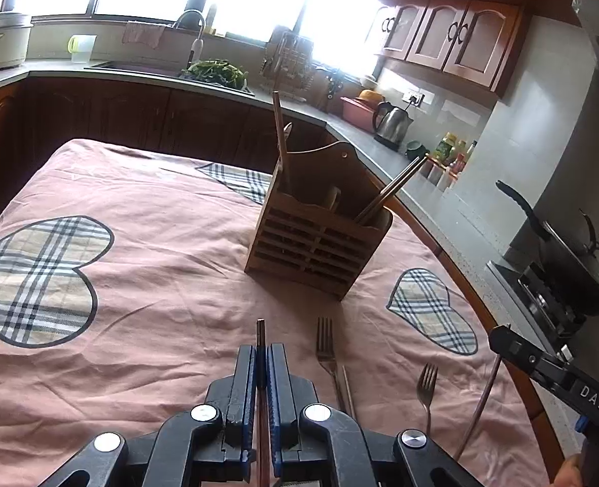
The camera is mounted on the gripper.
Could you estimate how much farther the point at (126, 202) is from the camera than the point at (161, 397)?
19.3 centimeters

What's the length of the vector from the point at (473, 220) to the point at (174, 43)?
170.2 centimeters

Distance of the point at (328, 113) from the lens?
172.3 centimeters

